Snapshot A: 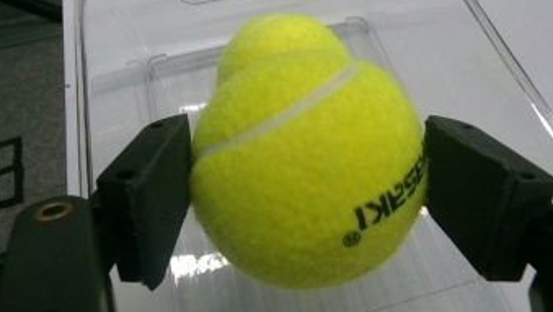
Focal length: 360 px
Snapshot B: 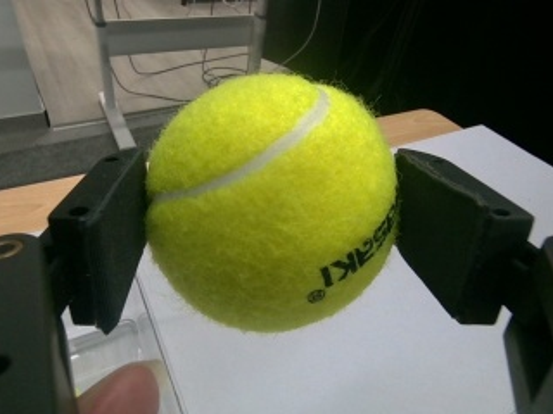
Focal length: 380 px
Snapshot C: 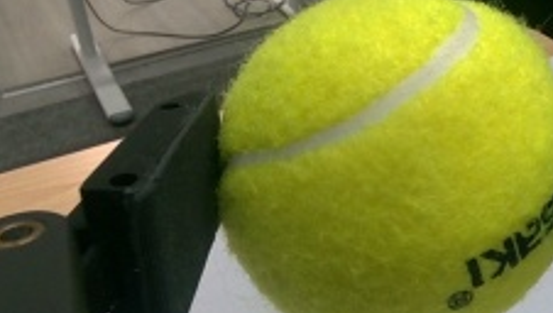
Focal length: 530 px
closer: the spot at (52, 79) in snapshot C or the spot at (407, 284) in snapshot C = the spot at (407, 284) in snapshot C
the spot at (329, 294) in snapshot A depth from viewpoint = 0.16 metres
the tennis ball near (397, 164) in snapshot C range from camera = 0.07 metres
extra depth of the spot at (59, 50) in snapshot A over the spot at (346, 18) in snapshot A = 0.91 metres
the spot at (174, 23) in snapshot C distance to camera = 2.12 metres
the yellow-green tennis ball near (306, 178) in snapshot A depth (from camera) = 0.07 metres
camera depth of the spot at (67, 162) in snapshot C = 0.46 metres
